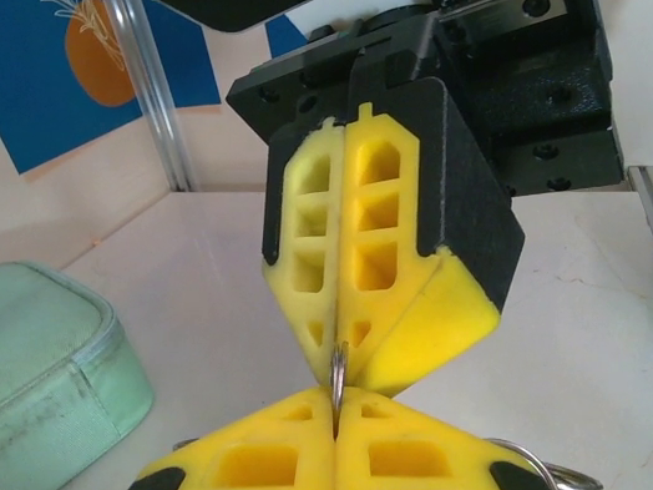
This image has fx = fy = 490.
teleop check: sideways distance from claw to the mint green case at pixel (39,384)?
left 197 mm
Compute the depth of the mint green case in camera coordinates.
about 325 mm
